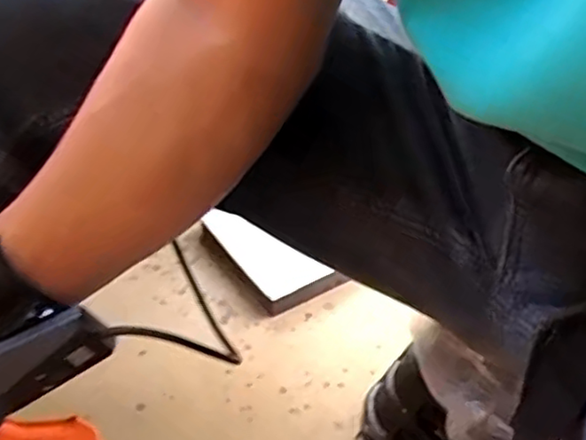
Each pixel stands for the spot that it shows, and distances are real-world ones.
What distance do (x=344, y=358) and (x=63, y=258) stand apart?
41.1 centimetres

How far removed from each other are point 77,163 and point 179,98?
0.067 metres

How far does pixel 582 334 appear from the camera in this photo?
0.872ft

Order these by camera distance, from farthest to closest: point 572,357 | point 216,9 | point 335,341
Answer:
point 335,341, point 216,9, point 572,357

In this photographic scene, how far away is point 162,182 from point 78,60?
11.9 cm

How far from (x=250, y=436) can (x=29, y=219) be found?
362 mm

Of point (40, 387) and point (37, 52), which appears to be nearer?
point (40, 387)

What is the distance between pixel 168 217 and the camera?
0.343 metres

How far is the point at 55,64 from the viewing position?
39.1 centimetres

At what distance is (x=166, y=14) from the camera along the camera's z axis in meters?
0.308

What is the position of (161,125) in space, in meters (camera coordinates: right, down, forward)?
(-0.064, -0.046, 0.317)

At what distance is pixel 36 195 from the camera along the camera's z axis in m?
0.355

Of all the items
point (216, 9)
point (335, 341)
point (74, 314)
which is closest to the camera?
point (216, 9)

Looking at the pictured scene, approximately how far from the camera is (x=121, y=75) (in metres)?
0.320

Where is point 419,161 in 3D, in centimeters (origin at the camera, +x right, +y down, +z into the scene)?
(7.0, -3.2, 35.6)

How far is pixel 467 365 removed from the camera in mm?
438

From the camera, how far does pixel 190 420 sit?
2.130ft

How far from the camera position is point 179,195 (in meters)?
0.335

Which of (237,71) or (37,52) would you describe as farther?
(37,52)

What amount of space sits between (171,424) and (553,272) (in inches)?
18.82

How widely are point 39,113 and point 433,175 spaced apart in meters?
0.250

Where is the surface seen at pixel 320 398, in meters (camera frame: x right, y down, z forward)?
(0.028, 0.182, 0.660)
